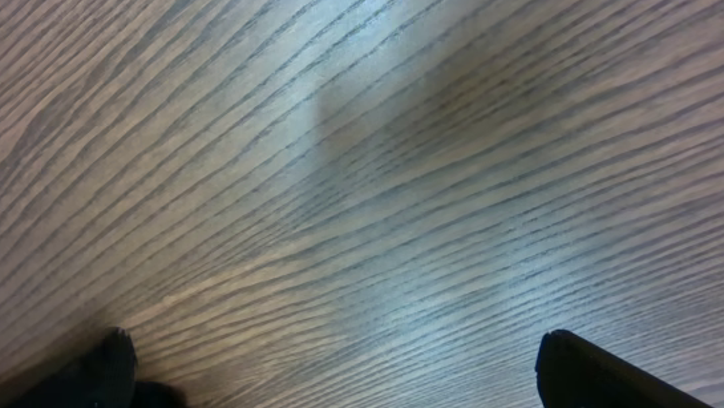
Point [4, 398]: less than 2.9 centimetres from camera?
No.
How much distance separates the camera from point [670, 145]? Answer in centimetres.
Approximately 18.3 centimetres.
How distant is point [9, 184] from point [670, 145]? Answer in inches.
Approximately 12.9 inches.
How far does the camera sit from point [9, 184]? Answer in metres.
Approximately 0.228 metres.
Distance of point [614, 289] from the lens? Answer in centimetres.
Approximately 21.0 centimetres.
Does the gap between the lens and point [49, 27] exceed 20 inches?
No.
